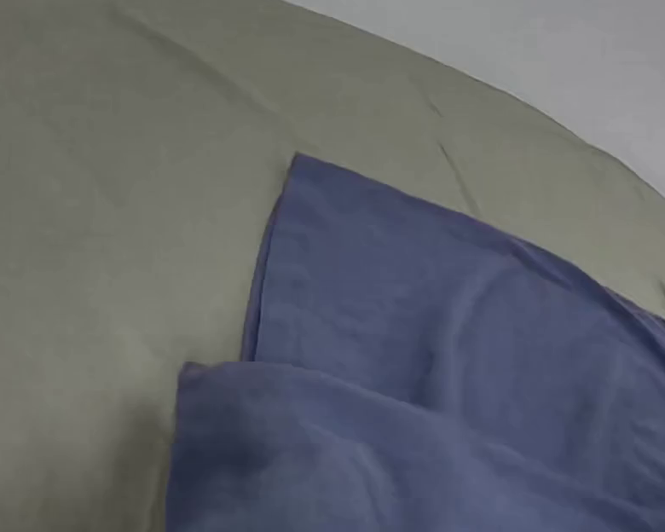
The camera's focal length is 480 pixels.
Range to the spot at pixel (320, 69)? Tell me briefly.

The camera is separated from the spot at pixel (320, 69) by 0.558 m.

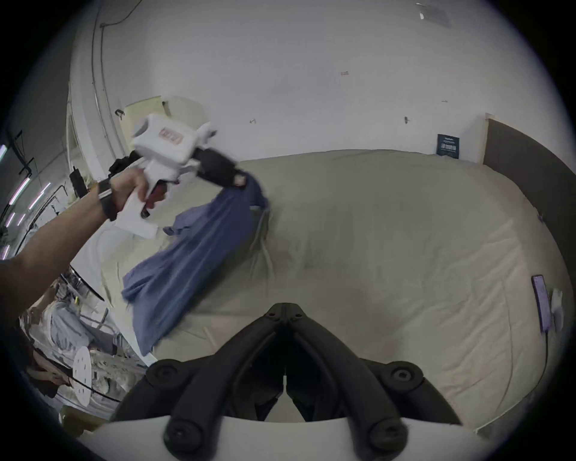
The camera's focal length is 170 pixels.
Range to the spot at pixel (272, 118)? Tell me briefly.

The camera is separated from the spot at pixel (272, 118) by 0.955 m.

